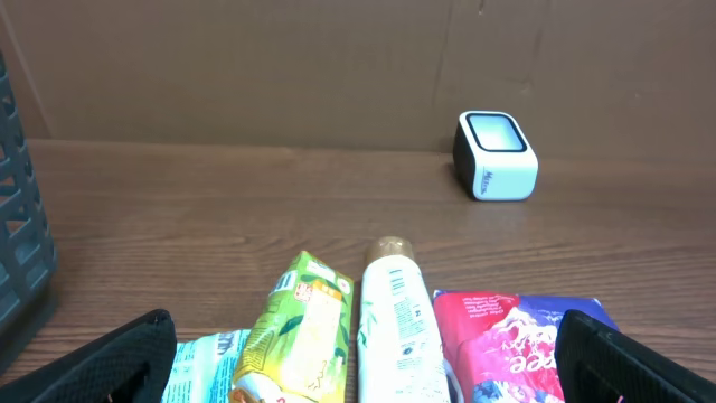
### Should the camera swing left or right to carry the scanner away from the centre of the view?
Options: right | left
left

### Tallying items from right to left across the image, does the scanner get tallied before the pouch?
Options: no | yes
yes

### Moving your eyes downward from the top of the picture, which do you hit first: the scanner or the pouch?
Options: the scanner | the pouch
the scanner

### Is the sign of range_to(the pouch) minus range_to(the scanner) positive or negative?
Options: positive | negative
negative

